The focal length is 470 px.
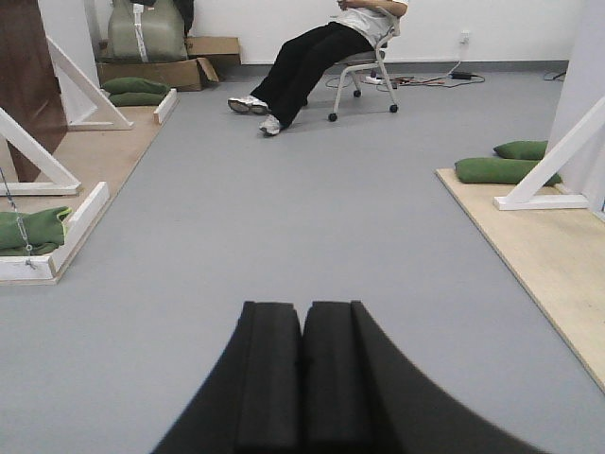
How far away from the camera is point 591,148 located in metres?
2.003

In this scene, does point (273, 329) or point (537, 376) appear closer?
point (273, 329)

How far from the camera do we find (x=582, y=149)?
81.02 inches

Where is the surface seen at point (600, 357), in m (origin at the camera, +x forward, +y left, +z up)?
(1.277, -0.812, -0.392)

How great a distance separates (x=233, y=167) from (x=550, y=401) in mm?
1786

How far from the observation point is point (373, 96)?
374.2cm

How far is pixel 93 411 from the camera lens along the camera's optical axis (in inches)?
45.14

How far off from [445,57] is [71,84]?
321.7 cm

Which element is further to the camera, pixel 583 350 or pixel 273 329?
pixel 583 350

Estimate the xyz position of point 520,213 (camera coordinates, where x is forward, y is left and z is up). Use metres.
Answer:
(1.985, -0.925, -0.001)

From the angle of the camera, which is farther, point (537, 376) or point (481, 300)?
point (481, 300)

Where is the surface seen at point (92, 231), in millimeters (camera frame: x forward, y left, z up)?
(1904, 841, -73)

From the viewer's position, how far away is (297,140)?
2847 mm

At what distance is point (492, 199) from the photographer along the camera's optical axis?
210.8 centimetres

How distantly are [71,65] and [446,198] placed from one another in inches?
88.93

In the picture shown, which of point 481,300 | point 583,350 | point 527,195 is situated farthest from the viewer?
point 527,195

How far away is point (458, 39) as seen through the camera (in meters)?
4.333

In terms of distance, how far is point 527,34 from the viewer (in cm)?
432.4

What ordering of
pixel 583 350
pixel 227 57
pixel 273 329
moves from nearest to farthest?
1. pixel 273 329
2. pixel 583 350
3. pixel 227 57

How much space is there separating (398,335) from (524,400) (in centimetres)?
35.0

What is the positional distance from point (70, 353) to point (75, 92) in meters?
2.239

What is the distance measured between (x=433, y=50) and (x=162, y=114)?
103.60 inches

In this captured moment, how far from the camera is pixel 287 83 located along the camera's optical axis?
3283 millimetres
